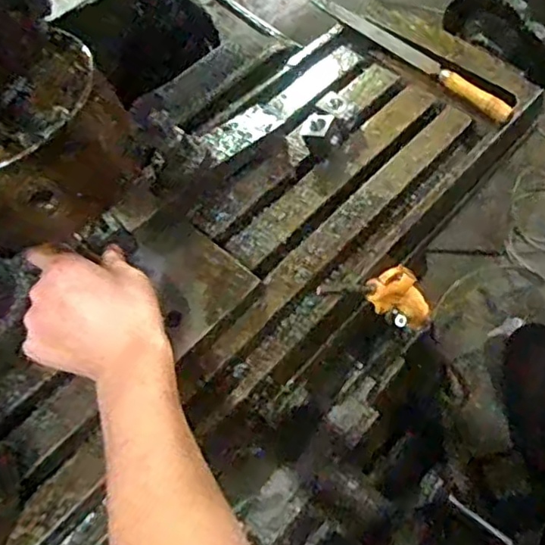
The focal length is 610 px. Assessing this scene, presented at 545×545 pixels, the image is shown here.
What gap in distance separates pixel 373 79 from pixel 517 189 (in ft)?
3.24

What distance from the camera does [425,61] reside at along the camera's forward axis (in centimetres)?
58.7

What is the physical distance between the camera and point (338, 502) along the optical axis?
23.53 inches

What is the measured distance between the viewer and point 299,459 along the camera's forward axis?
1.987 feet

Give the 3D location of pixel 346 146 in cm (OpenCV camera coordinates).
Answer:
(7.1, -12.1, 56.7)

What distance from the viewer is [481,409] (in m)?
1.10

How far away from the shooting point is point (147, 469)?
0.36 m

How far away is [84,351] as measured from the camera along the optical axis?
0.44 metres

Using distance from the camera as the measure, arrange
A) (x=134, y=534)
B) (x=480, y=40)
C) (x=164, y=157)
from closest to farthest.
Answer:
1. (x=134, y=534)
2. (x=164, y=157)
3. (x=480, y=40)

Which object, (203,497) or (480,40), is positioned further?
(480,40)

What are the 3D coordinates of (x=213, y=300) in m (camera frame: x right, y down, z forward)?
(-0.042, 0.019, 0.498)

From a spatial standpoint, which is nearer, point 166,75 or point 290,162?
point 290,162

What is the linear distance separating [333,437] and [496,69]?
15.93 inches

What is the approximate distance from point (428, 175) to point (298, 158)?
0.12 metres

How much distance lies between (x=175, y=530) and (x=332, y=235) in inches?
10.30

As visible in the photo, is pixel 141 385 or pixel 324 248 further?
pixel 324 248

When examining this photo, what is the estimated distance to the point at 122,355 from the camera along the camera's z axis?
1.383ft

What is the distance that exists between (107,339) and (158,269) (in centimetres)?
9.5

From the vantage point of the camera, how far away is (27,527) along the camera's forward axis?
0.47 meters

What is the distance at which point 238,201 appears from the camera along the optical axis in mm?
561

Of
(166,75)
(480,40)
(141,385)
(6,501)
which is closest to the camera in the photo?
(141,385)

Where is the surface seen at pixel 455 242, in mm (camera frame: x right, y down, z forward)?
(445, -72, 1425)

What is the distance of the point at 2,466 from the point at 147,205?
206mm
